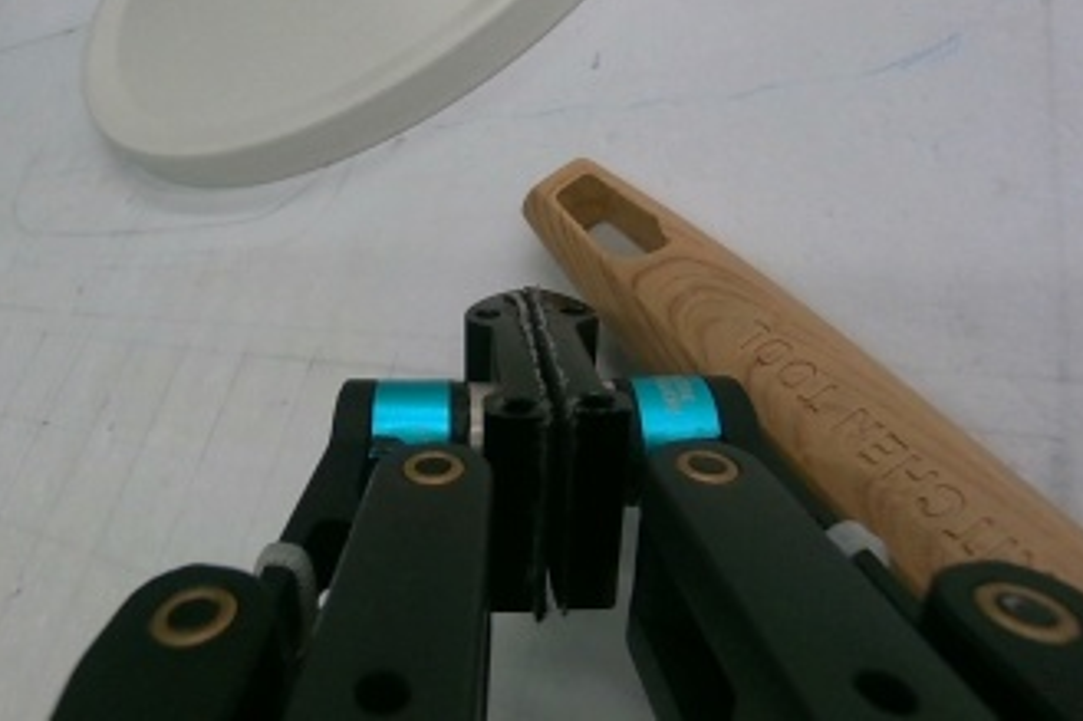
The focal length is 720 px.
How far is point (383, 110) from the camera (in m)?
0.161
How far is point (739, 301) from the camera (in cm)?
8.4
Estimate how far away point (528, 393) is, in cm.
7.8
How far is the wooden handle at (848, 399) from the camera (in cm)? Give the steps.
Real size ≈ 1.4 cm
Opposite edges: (797, 463), (878, 363)
Apparent size = sqrt((878 - 797)^2 + (463 - 363)^2) = 129 px
Depth = focal length * real size / apparent size = 720 * 1.4 / 129 = 7.8 cm
